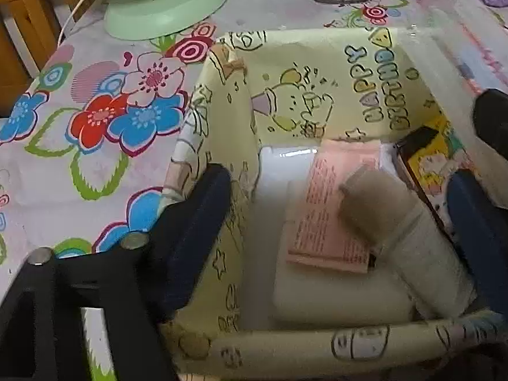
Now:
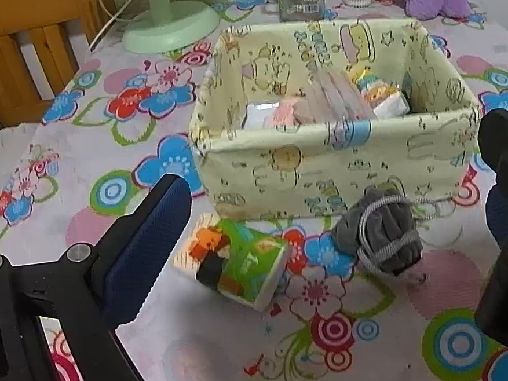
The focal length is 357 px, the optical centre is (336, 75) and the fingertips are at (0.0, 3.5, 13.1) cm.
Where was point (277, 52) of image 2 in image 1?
[312, 77]
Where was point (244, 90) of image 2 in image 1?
[255, 133]
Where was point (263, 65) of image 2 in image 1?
[287, 95]
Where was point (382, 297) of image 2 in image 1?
out of view
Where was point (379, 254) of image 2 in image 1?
out of view
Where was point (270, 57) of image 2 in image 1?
[299, 84]
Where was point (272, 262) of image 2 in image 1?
out of view
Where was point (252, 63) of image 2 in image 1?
[268, 92]
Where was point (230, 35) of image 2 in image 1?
[230, 49]
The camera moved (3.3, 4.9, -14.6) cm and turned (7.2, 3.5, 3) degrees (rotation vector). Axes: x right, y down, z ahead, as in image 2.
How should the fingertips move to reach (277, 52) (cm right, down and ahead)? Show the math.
Match in image 1: (312, 77)
Lens distortion: small
Corrected for the turn = (312, 77) rotated by (-7.2, -3.5, -3) degrees = (291, 124)
Parallax in y = 124 - 52 = 72 px
Pixels from centre = 124 - 75 = 49 px
Depth = (focal length * move down - pixels from centre * move ahead) / parallax = (357 * 4.9 - 49 * (-14.6)) / 72 = (1749.3 - (-715.4)) / 72 = 2464.7 / 72 = 34.2 cm
Right of the camera: about -5.8 cm
Down from the camera: about -2.3 cm
Offset = (right, down, depth) - fingertips = (-5.8, -2.3, 34.2) - (0.0, 3.5, 13.1) = (-5.8, -5.8, 21.1) cm
Between the fingers? no
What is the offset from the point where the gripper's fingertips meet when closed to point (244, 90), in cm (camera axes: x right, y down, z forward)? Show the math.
Match in image 1: (255, 133)
Lens distortion: small
Corrected for the turn = (255, 133) rotated by (-7.2, -3.5, -3) degrees = (233, 187)
Parallax in y = 187 - 90 = 97 px
Pixels from centre = 187 - 75 = 112 px
Depth = (focal length * move down - pixels from centre * move ahead) / parallax = (357 * 4.9 - 112 * (-14.6)) / 97 = (1749.3 - (-1635.2)) / 97 = 3384.5 / 97 = 34.9 cm
Right of the camera: about -9.3 cm
Down from the camera: about 1.5 cm
Offset = (right, down, depth) - fingertips = (-9.3, 1.5, 34.9) - (0.0, 3.5, 13.1) = (-9.3, -2.0, 21.8) cm
Between the fingers? no
